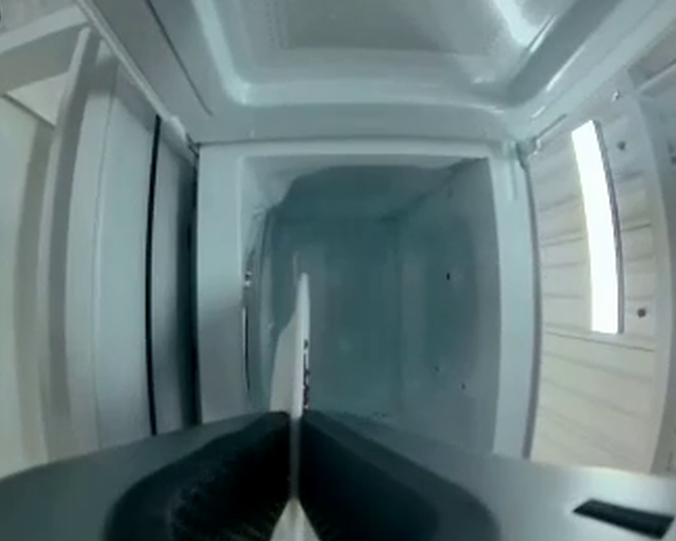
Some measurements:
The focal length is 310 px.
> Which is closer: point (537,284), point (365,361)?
Point (537,284).
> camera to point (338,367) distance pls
0.406 meters.
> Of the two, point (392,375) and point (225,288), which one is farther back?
Point (392,375).
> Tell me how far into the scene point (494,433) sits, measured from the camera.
0.179 meters.
